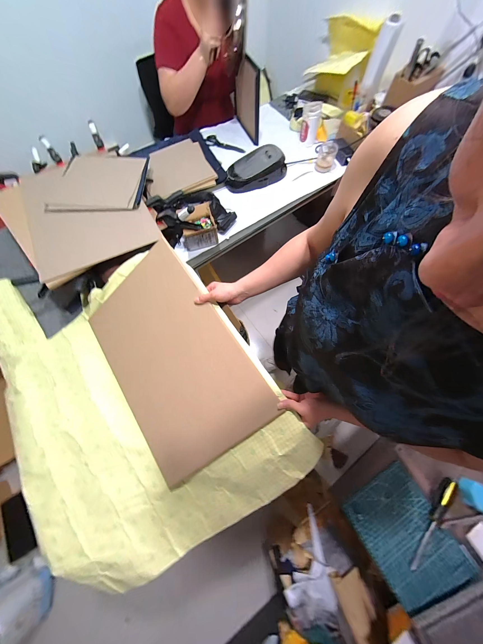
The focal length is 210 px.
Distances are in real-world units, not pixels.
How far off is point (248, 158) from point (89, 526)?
1.480 meters

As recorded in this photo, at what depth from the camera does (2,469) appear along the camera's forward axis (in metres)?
1.261

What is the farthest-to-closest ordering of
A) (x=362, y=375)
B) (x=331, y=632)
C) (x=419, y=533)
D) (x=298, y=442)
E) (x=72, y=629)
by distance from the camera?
(x=72, y=629) → (x=331, y=632) → (x=419, y=533) → (x=298, y=442) → (x=362, y=375)

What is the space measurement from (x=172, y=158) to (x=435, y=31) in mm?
1163

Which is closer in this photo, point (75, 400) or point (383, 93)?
point (75, 400)

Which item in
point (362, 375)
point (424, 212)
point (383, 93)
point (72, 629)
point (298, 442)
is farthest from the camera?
point (72, 629)

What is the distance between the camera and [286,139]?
120.3cm

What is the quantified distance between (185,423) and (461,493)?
0.800 meters

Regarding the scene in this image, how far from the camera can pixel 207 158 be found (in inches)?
41.27

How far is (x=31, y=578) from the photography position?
3.478ft

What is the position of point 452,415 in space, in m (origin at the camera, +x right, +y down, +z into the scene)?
(0.203, 0.090, 0.206)

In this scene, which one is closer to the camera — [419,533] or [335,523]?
[419,533]

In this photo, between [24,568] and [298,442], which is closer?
[298,442]

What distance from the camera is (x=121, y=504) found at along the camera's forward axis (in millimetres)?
607

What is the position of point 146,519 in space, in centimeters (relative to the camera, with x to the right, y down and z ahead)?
(-26.7, 55.6, 60.1)

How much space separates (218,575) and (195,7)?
2.690 m

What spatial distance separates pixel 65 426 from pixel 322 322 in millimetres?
827

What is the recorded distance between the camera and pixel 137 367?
0.665 m

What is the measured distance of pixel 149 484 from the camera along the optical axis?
61.7 cm

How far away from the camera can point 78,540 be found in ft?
1.898

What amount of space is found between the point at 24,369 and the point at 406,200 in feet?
3.530

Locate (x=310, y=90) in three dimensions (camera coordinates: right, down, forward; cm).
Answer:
(40.8, -136.9, 126.2)

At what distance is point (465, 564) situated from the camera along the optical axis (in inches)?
21.58
